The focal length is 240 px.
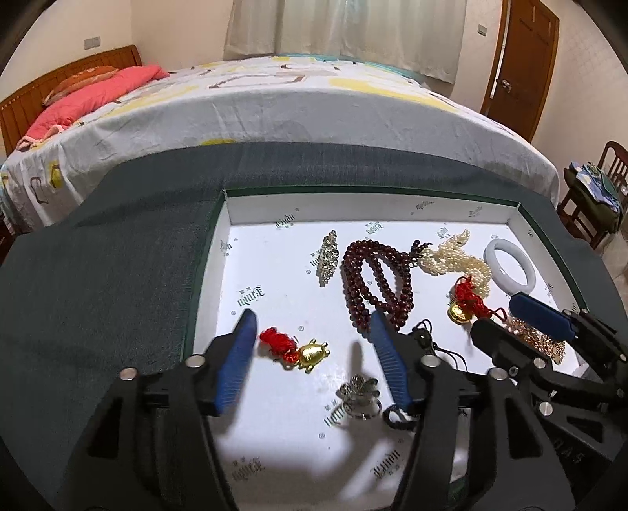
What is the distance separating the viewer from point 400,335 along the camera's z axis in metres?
0.093

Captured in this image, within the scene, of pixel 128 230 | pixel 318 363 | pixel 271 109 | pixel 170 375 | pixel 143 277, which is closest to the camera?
pixel 170 375

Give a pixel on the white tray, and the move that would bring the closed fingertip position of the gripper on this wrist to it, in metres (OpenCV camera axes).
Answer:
(275, 214), offset (-0.032, -0.067, 0.065)

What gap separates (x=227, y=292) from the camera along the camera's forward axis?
0.154 metres

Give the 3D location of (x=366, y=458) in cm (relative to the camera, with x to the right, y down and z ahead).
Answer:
(2.7, 10.7, 9.0)

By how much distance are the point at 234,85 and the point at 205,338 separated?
0.499 m

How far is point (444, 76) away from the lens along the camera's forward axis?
1235mm

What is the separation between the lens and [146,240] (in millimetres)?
182

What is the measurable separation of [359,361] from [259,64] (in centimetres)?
119.1

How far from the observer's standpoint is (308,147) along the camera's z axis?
337mm

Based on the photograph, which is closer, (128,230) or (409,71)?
(128,230)

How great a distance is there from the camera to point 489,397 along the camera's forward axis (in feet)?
0.173

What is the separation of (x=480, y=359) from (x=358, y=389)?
0.307 feet

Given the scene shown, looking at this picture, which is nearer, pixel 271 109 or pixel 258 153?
pixel 258 153

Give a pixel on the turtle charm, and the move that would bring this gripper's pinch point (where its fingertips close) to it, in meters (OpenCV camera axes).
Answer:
(312, 355), offset (-0.001, 0.022, -0.003)

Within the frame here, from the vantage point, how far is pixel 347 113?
1.131 ft

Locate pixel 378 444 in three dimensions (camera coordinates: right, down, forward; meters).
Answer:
(0.034, 0.101, 0.096)

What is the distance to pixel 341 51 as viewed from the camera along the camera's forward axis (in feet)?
3.917

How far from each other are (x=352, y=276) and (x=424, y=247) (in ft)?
0.242
